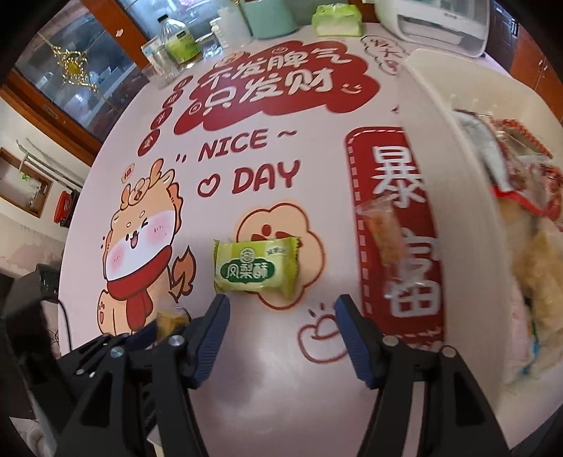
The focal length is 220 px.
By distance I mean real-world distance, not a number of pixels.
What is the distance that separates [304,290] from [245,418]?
0.127 meters

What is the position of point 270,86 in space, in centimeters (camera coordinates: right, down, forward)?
(-1.7, -22.6, 25.2)

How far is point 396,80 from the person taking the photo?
202 millimetres

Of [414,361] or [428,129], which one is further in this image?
[428,129]

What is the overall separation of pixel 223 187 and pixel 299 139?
93mm

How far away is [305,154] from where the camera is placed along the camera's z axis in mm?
197

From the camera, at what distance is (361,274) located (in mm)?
152

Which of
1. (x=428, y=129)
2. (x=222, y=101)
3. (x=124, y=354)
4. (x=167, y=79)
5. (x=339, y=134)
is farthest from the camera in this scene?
(x=167, y=79)

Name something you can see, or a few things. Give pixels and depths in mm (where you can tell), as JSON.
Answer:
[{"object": "green tissue pack", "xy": [337, 19]}, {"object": "clear-wrapped orange snack", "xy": [382, 230]}, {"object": "white appliance", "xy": [443, 20]}, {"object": "white bin", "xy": [457, 197], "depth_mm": 97}, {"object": "glass jar", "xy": [160, 62]}, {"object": "green pastry packet", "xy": [255, 268], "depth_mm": 157}]

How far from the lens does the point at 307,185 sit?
7.32 inches

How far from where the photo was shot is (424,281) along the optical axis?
136 millimetres

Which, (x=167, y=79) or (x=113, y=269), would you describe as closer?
(x=113, y=269)

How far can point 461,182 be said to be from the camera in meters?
0.088

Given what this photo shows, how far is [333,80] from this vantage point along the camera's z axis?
226 mm

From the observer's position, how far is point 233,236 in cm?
19.1

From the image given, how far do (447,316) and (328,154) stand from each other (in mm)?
176

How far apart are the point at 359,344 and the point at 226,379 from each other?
0.132 meters

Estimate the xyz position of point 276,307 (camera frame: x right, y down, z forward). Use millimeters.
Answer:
(-5, 51, 162)
